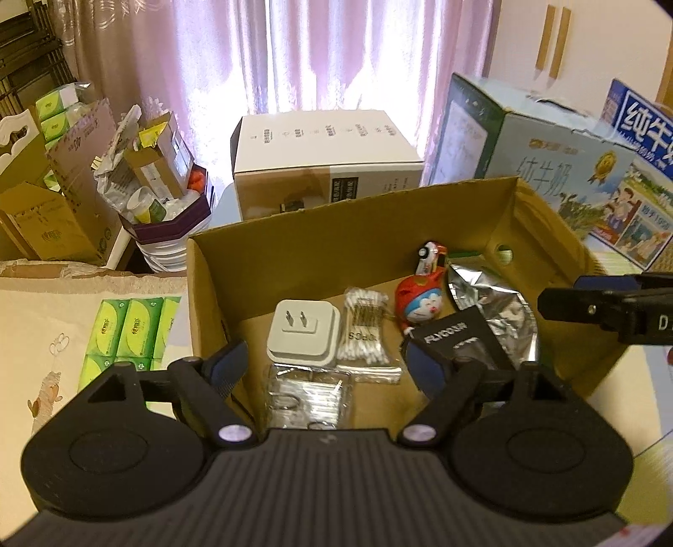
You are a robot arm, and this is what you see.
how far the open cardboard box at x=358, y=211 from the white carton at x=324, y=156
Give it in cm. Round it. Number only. 7
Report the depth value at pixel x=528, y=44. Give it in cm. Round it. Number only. 63
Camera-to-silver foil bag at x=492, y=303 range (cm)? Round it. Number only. 30
